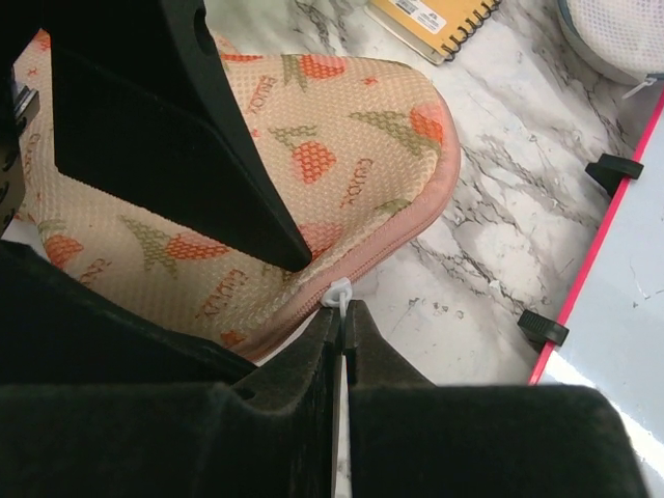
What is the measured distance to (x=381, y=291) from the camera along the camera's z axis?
31.3cm

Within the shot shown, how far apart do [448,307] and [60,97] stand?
0.880 ft

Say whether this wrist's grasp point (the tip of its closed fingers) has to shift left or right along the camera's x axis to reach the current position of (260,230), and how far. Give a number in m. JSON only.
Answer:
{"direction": "left", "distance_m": 0.024}

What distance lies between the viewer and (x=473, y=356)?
31.0 centimetres

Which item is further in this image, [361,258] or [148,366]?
[361,258]

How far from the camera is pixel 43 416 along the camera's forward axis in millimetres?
34

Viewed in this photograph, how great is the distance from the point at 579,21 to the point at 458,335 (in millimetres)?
259

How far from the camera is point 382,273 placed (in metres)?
0.32

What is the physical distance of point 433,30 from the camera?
0.36 m

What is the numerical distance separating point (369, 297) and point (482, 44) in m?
0.25

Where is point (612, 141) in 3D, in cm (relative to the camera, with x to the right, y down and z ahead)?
(24.7, -9.5, 37.6)

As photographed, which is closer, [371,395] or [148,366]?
[371,395]

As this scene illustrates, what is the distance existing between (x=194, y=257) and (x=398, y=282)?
19.2cm

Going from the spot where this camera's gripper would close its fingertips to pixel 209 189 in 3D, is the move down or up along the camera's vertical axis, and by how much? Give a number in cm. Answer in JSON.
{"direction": "up", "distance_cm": 3.5}

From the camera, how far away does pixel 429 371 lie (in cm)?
30.3

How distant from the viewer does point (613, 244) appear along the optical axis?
0.31 metres

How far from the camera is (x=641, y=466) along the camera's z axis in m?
0.24

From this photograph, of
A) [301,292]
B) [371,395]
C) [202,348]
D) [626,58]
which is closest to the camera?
[371,395]

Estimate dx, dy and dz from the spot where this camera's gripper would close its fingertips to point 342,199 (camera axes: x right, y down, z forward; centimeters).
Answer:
(0.0, -3.7, 1.3)

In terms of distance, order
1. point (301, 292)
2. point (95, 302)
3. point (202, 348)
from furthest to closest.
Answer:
1. point (301, 292)
2. point (202, 348)
3. point (95, 302)

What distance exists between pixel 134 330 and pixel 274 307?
2.12 inches

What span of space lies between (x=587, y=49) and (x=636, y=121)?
3.44 inches

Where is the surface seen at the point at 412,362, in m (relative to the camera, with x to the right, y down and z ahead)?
(0.055, 0.078, 0.303)

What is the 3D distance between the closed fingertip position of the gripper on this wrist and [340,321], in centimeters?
2.4

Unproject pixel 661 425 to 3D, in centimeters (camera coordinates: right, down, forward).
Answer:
(19.5, 10.5, 24.9)

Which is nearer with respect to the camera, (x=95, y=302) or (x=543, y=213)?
(x=95, y=302)

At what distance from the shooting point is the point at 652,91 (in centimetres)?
39.8
